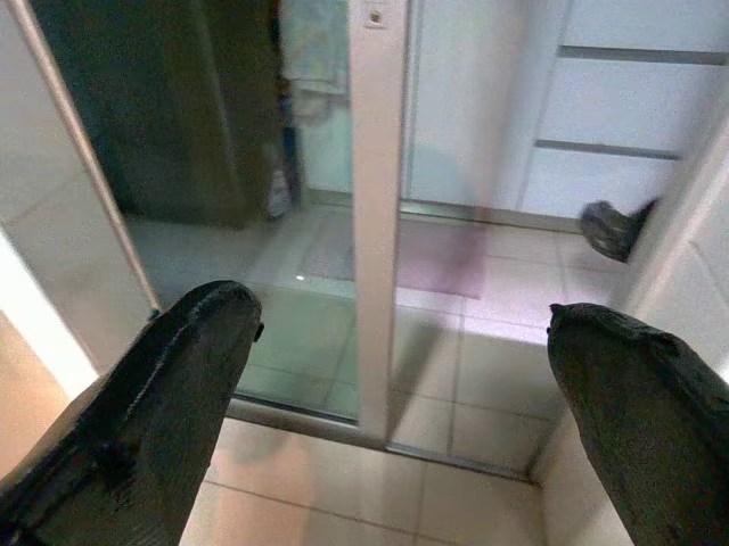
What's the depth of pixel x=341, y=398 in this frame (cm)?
87.4 centimeters.

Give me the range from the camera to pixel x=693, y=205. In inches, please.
16.6 inches.

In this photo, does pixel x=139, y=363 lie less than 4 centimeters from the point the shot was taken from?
Nope.

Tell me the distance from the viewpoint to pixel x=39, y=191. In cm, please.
53.6 centimeters.

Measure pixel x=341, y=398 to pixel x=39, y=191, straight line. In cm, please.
58.1 centimeters.

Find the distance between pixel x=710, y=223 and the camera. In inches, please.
15.9 inches.

